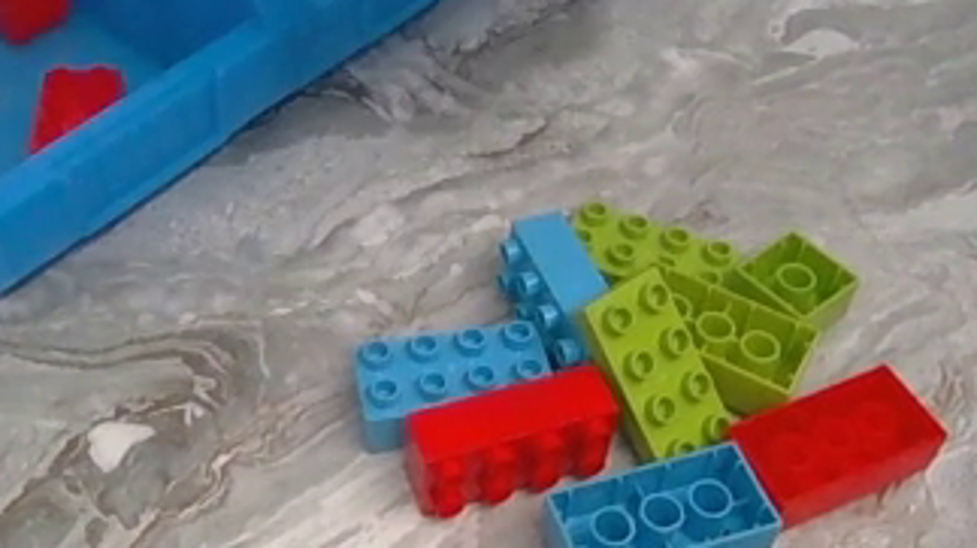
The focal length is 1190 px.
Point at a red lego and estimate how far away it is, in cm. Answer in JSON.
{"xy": [860, 434], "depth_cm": 37.2}
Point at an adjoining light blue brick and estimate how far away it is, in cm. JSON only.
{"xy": [409, 373], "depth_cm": 39.1}
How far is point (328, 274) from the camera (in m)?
0.446
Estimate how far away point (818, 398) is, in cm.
38.1
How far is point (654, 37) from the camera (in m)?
0.546
